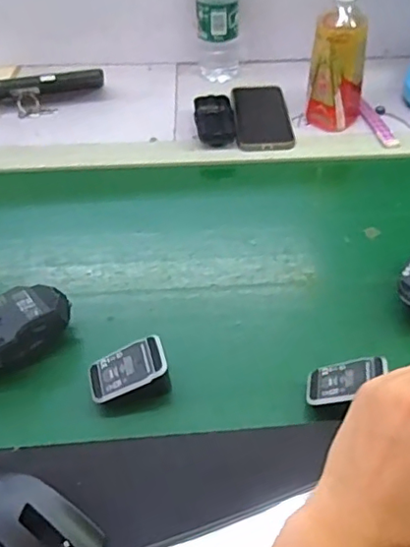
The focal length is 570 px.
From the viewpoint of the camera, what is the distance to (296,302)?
1.908ft

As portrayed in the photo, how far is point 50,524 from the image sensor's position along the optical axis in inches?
16.15

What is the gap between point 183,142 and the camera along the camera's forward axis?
0.784 meters

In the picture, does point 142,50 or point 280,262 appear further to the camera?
point 142,50

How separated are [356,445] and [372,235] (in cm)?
40.3

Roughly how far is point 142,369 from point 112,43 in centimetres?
61.1

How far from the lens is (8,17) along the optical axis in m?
0.884

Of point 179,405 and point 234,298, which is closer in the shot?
point 179,405

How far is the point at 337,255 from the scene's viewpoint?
623mm

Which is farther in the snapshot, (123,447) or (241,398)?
(241,398)

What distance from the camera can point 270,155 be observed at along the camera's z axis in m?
0.743

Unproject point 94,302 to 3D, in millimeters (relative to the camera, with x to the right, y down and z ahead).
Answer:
(-112, 30, 595)

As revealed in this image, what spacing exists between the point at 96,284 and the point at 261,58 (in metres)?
0.513

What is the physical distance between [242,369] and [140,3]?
1.999 feet

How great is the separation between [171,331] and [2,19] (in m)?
0.603

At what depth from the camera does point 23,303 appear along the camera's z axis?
0.547 m

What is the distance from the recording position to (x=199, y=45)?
89.7 centimetres

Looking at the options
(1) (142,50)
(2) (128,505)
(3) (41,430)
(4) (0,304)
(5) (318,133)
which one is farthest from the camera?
(1) (142,50)

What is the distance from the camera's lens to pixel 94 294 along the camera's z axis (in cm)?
60.1

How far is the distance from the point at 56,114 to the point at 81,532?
23.52 inches

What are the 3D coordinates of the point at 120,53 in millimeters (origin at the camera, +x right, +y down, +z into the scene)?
(-131, -343, 916)

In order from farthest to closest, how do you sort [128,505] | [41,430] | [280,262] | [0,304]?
1. [280,262]
2. [0,304]
3. [41,430]
4. [128,505]

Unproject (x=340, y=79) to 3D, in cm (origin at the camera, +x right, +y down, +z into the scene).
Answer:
(17.4, -24.9, 73.1)
